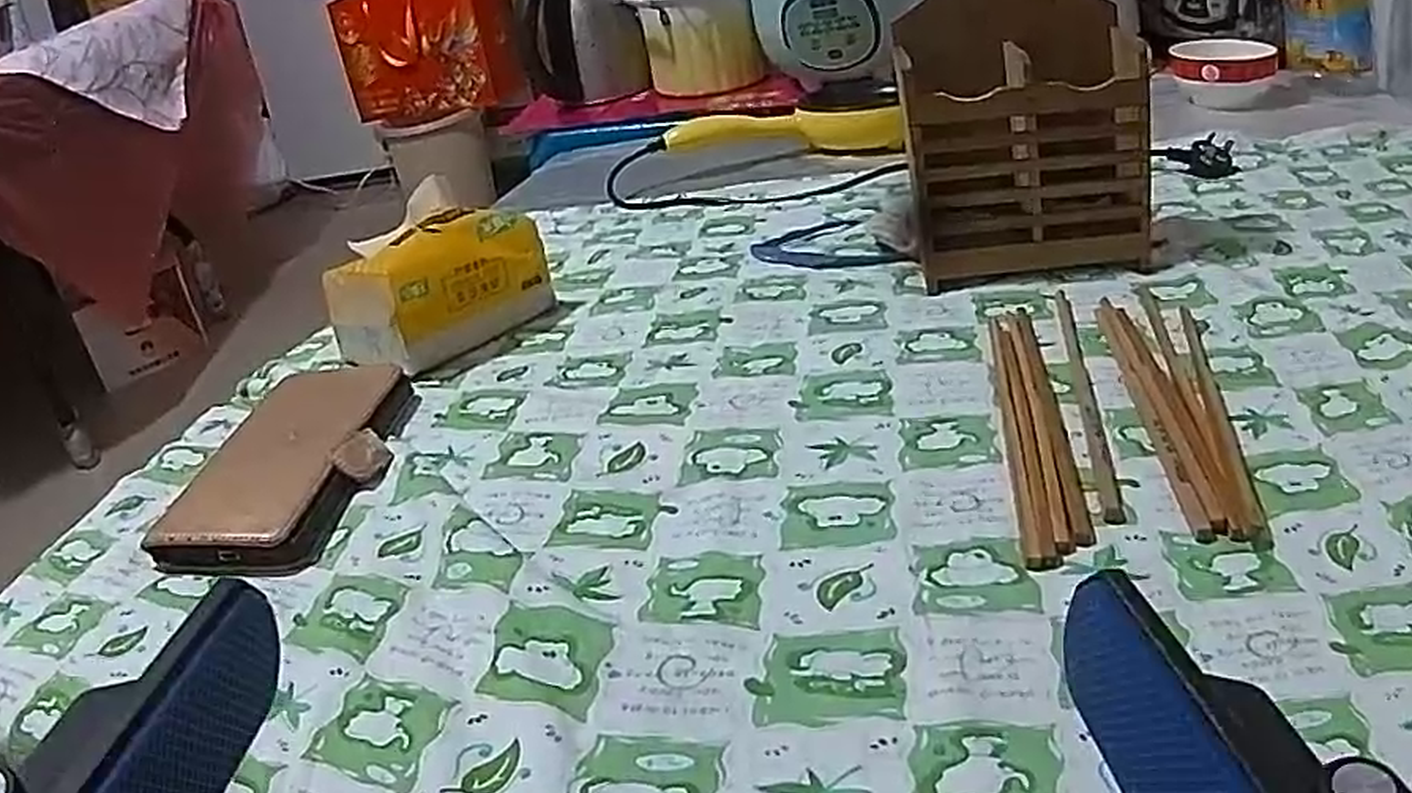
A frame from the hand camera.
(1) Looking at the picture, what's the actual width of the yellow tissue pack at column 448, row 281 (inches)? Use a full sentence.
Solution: The breadth of the yellow tissue pack at column 448, row 281 is about 3.5 in.
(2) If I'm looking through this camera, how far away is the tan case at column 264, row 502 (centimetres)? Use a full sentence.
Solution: The tan case at column 264, row 502 is at a depth of 40.6 cm.
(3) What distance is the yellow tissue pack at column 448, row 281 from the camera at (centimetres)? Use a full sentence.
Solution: From the lens, the yellow tissue pack at column 448, row 281 is about 56.2 cm away.
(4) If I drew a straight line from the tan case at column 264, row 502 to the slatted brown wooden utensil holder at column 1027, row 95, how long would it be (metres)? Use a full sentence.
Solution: The tan case at column 264, row 502 and the slatted brown wooden utensil holder at column 1027, row 95 sit about 0.448 m from each other.
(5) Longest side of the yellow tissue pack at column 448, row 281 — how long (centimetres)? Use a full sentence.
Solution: The overall length of the yellow tissue pack at column 448, row 281 works out to 14.2 cm.
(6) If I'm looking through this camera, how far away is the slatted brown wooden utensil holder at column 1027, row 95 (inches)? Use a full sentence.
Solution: In camera coordinates, the slatted brown wooden utensil holder at column 1027, row 95 has a depth of 20.1 in.
